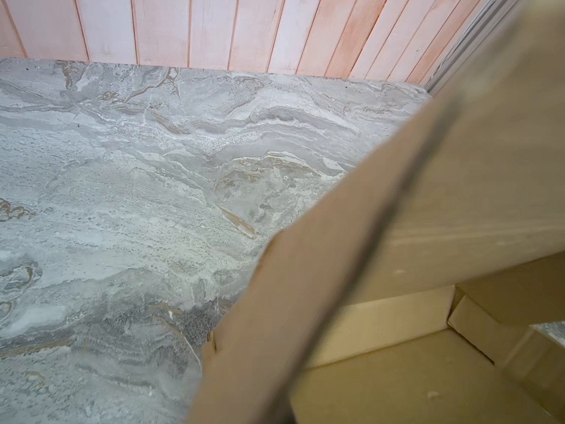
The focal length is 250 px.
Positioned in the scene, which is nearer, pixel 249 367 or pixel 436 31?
pixel 249 367

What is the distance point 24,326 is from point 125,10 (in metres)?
0.36

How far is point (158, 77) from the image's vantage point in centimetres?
36.4

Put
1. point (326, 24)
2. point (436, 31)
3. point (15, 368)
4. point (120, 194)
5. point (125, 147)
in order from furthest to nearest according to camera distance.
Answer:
point (436, 31)
point (326, 24)
point (125, 147)
point (120, 194)
point (15, 368)

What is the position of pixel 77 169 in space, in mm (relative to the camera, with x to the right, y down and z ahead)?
(-217, -42, 248)

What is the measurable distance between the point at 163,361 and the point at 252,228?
14.5cm

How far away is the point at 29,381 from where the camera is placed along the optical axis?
6.22 inches

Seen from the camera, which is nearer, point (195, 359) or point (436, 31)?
point (195, 359)

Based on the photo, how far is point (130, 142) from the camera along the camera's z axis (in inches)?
11.34

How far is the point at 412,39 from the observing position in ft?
1.91

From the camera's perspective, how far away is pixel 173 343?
20.3 cm

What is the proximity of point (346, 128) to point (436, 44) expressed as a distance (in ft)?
1.17

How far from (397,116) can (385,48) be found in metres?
0.14

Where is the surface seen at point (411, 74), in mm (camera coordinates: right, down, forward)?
(311, -314, 662)

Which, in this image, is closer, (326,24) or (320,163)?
(320,163)

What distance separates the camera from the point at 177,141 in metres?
0.31

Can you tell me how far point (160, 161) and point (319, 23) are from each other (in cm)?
36.8

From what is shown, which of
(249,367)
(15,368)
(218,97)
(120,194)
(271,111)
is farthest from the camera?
(271,111)

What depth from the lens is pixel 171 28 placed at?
1.177 ft

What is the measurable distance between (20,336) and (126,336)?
7.2 centimetres

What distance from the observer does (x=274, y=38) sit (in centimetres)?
43.9

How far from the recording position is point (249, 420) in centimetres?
6.3

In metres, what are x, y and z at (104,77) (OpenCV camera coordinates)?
(-0.247, -0.174, 0.328)
